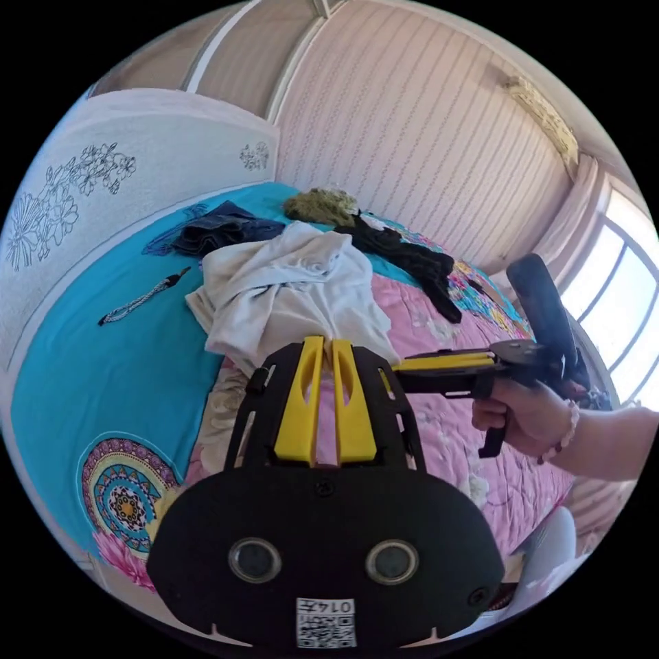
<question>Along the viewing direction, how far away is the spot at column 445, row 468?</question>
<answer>24.4 cm.</answer>
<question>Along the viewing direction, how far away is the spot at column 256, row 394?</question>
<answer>7.9 cm.</answer>
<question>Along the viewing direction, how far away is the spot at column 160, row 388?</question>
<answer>21.1 cm.</answer>
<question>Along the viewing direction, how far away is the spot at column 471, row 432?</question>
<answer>31.4 cm.</answer>
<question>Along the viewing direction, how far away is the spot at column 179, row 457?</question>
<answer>16.9 cm.</answer>
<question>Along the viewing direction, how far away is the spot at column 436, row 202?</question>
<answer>125.8 cm.</answer>
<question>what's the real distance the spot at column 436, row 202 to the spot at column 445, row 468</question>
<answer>183.0 cm.</answer>
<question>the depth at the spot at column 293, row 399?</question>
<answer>7.9 cm.</answer>
